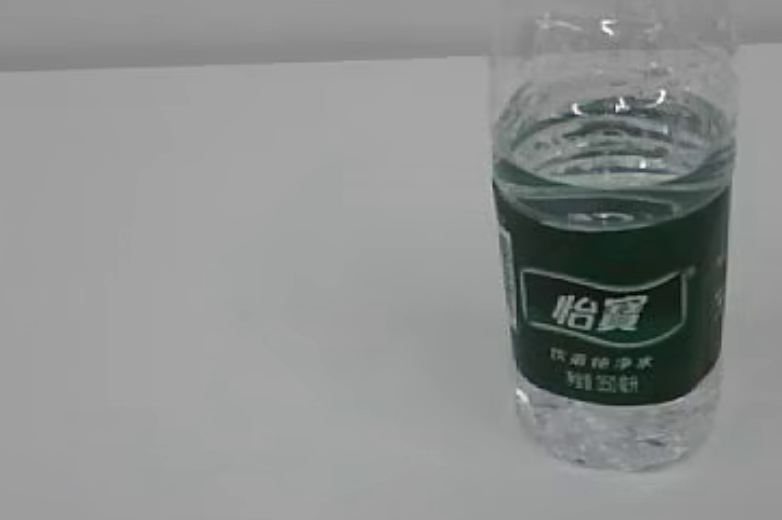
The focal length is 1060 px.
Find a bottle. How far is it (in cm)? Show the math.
Pixel: (612, 199)
Edge pixels: (491, 173), (733, 173)
Apparent size = 733 − 491 = 242 px
Actual size ≈ 5.8 cm
Distance from the camera = focal length × actual size ÷ apparent size = 1060 × 5.8 ÷ 242 = 25.4 cm
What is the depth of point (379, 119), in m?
0.47
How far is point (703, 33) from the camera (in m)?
0.54
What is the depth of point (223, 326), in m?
0.36
